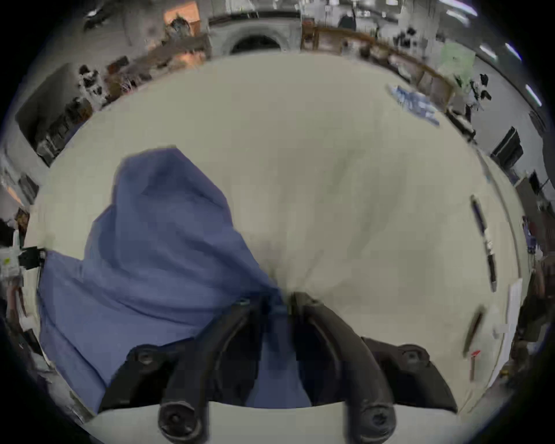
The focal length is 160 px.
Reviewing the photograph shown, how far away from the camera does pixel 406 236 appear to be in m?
0.111

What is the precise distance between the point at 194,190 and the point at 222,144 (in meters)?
0.064

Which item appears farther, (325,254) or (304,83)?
(304,83)

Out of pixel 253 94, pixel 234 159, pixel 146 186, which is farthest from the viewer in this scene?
pixel 253 94

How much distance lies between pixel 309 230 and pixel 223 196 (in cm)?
6.6

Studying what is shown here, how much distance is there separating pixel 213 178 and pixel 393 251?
15.2 centimetres

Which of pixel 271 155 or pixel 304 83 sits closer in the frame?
pixel 271 155

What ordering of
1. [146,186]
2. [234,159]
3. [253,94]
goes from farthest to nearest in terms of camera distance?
[253,94] > [234,159] > [146,186]

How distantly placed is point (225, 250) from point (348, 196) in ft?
0.330

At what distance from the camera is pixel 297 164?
0.136 meters

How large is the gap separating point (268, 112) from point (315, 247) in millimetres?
164

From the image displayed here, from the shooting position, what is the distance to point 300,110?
0.566 ft

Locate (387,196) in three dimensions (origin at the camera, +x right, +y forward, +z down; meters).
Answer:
(0.098, 0.125, -0.023)

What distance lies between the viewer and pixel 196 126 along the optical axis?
0.158 metres

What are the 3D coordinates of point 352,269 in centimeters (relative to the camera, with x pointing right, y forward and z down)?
(5.3, 10.6, 3.3)

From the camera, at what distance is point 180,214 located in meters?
0.100

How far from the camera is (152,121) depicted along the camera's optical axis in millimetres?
172

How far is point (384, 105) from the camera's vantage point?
0.202 m

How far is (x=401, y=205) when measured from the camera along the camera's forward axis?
0.400 feet

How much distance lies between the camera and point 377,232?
0.112m

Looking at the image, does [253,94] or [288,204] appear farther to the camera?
[253,94]

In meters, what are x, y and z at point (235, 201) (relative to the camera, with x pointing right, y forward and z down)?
(-0.032, 0.121, -0.016)

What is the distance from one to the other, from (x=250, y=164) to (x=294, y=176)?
0.132 feet
